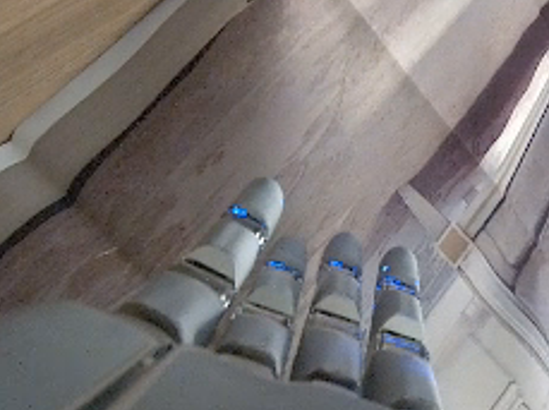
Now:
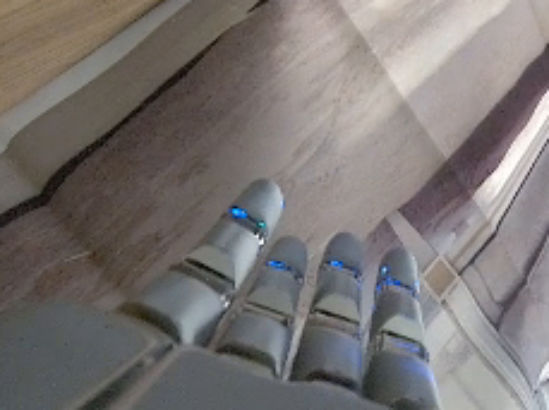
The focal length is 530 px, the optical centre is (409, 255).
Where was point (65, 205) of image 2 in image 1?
[90, 204]
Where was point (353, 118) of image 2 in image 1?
[359, 97]
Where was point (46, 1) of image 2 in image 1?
[57, 7]
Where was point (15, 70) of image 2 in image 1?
[31, 78]
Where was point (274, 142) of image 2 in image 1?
[284, 127]
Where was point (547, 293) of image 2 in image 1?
out of view
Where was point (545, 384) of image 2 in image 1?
out of view
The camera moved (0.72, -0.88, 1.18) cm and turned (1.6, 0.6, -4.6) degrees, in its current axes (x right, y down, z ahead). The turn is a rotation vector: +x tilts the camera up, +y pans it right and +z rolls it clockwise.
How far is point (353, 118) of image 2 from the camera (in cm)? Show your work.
In image 1: (359, 97)
Lens distortion: small, but non-square pixels can throw off triangulation
Depth ≈ 39.6 cm
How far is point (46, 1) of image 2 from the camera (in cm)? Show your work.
In image 1: (57, 7)
Lens distortion: small, but non-square pixels can throw off triangulation
Depth ≈ 29.7 cm
